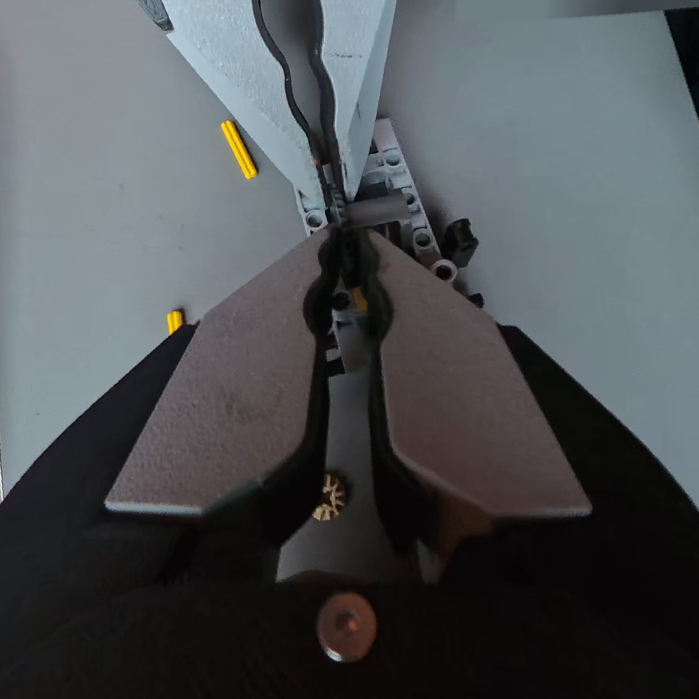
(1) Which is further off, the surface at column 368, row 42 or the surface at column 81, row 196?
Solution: The surface at column 81, row 196.
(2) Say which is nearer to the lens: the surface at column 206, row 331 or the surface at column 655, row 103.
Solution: The surface at column 206, row 331.
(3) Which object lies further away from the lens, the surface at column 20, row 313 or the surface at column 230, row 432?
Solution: The surface at column 20, row 313.
